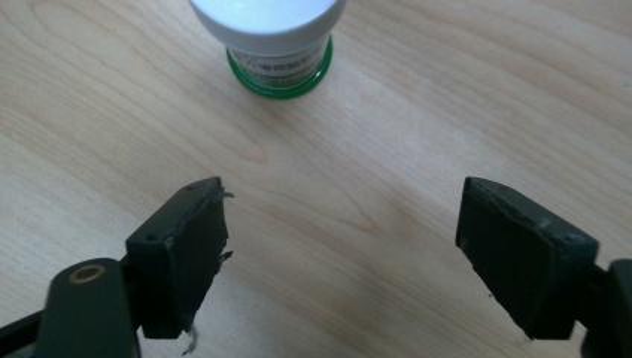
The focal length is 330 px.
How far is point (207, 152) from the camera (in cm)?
11.9
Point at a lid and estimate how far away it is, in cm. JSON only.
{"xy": [266, 27], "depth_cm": 6.8}
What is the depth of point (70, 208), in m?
0.12
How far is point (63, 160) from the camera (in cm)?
11.7
